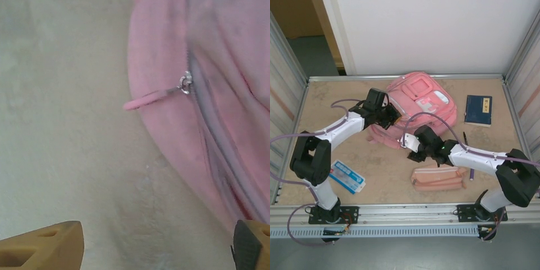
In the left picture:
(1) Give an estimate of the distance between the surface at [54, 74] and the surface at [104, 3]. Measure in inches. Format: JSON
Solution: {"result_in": 2.7}
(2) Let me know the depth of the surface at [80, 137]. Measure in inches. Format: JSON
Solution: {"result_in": 6.9}
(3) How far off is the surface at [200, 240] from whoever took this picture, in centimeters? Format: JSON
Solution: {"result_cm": 17.4}
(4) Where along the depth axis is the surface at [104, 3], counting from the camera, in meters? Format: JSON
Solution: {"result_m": 0.200}
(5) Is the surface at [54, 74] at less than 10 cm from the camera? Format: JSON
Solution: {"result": false}
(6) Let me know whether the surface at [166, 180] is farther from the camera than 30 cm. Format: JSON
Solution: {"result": false}
